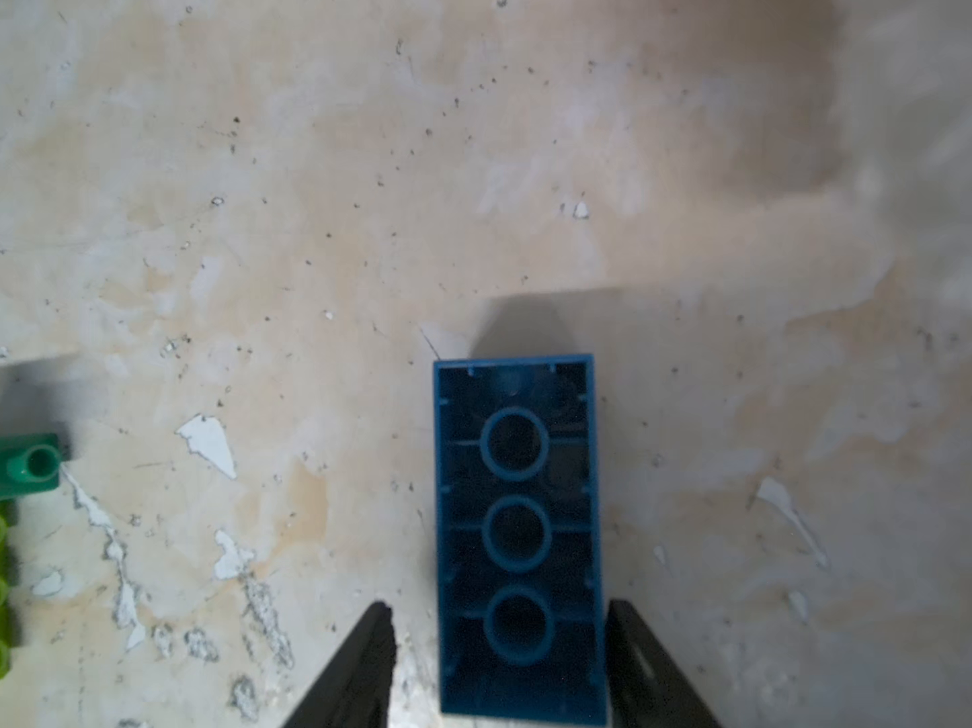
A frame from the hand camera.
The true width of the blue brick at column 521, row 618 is 1.3 inches.
